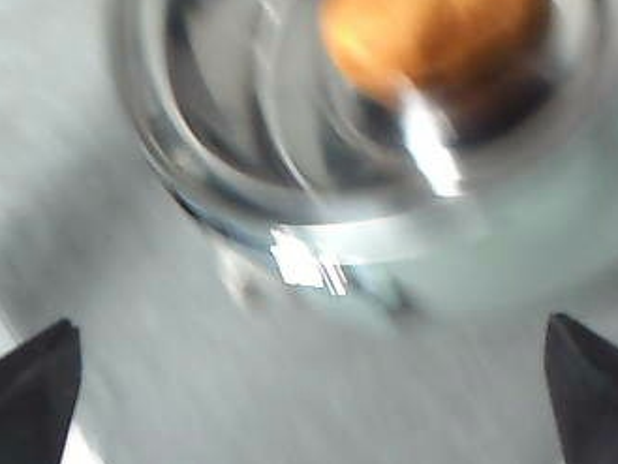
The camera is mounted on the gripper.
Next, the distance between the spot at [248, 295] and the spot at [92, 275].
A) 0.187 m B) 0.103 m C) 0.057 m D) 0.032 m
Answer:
A) 0.187 m
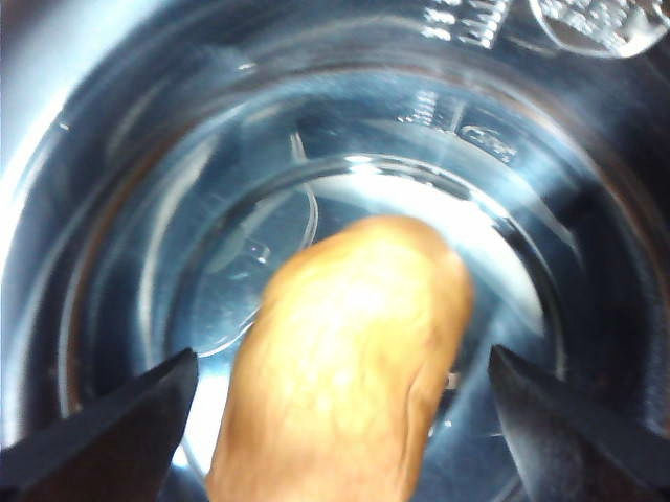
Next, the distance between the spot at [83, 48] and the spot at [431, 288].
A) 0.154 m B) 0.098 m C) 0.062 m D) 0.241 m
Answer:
B) 0.098 m
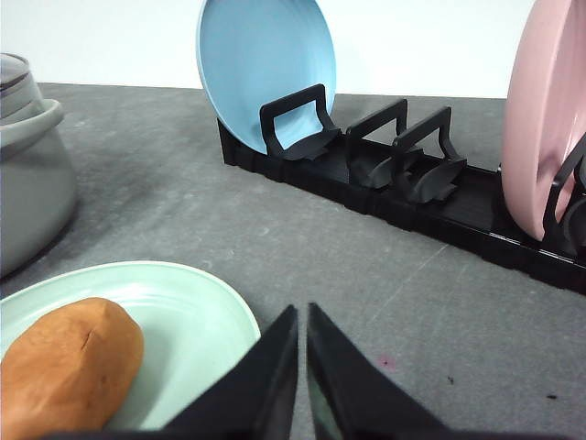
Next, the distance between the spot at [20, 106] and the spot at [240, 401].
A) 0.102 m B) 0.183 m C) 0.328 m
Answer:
C) 0.328 m
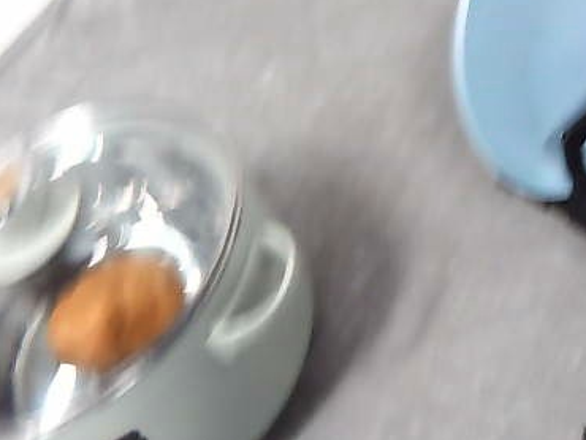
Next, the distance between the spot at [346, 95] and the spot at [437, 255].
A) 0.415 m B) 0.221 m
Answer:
B) 0.221 m
